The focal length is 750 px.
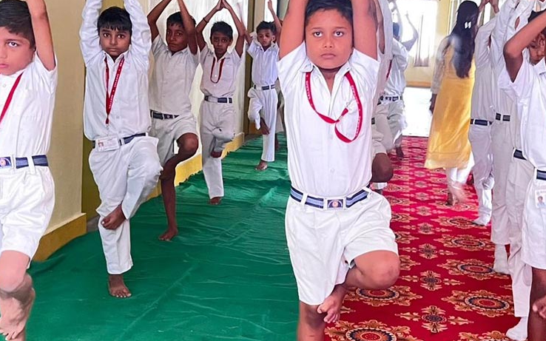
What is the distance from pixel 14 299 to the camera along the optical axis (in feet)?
9.30

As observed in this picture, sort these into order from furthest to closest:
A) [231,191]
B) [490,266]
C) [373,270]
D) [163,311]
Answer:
1. [231,191]
2. [490,266]
3. [163,311]
4. [373,270]

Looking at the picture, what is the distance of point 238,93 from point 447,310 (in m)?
6.29

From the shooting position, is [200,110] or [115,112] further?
[200,110]

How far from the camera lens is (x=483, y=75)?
201 inches

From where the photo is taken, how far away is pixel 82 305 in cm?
391

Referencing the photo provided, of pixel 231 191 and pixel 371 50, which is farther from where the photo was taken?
pixel 231 191

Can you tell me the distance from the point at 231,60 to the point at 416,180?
254cm

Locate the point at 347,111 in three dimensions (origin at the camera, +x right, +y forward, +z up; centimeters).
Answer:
(25, 255, 20)

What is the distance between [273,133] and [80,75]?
417cm

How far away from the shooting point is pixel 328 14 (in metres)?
2.55

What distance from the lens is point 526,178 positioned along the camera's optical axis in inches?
153

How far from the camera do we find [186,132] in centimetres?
527

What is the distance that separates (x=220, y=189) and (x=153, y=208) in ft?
2.12

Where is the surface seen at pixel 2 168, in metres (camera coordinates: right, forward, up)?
(-1.00, 2.84, 0.01)

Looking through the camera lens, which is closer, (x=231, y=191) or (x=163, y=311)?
(x=163, y=311)

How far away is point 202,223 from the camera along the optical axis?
18.9 feet

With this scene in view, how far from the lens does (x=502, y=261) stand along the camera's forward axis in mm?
4688

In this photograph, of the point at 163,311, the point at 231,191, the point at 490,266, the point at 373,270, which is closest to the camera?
the point at 373,270

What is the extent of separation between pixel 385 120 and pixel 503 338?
2040mm

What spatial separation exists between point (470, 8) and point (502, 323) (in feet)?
8.80

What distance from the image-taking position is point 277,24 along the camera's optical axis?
24.5ft

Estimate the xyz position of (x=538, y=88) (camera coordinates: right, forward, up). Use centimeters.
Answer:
(102, 283, 31)
